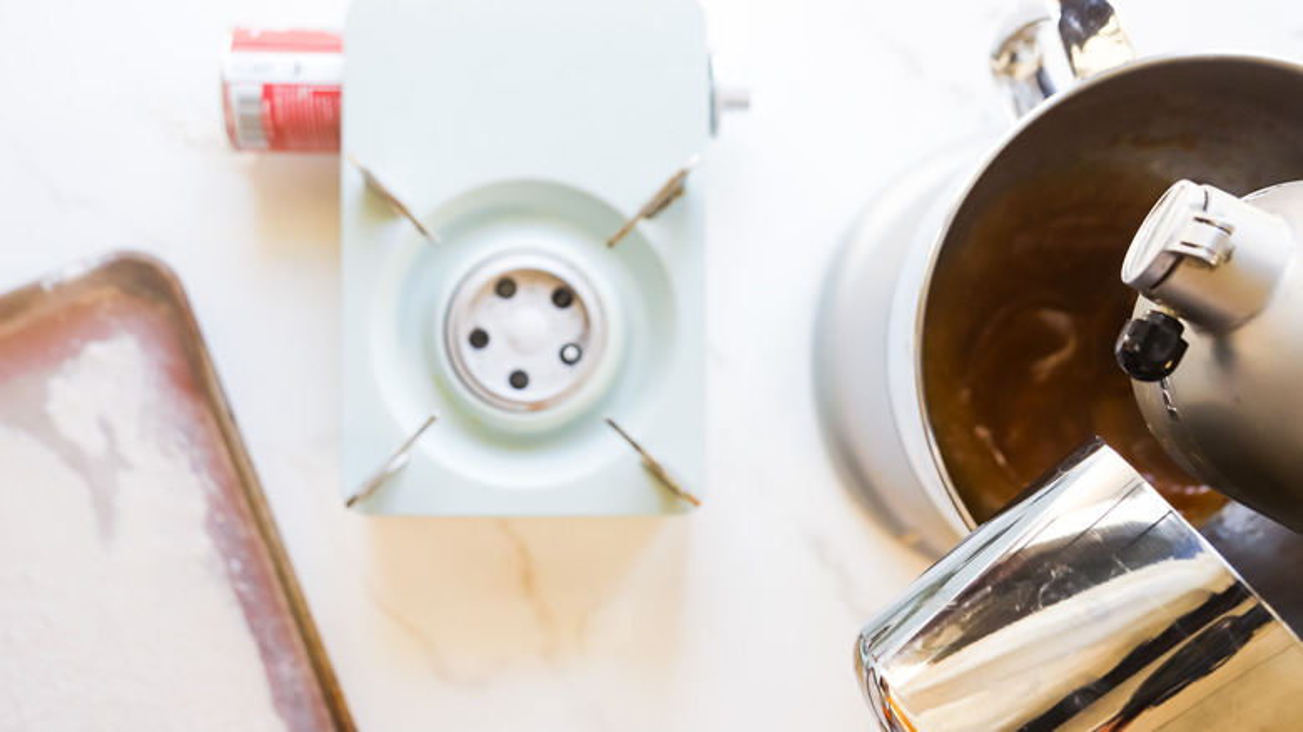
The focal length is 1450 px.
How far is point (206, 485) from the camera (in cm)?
84.9
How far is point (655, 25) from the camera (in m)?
0.80
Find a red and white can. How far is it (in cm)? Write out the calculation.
Position in the image: (283, 89)
Endpoints: (273, 30), (293, 151)
Size in the image = √((293 - 273)² + (151 - 30)²) = 123 px
Actual size ≈ 6.8 cm
Depth = focal length · actual size / size in the image = 1450 · 6.8 / 123 = 80.2 cm
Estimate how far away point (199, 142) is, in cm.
87.3
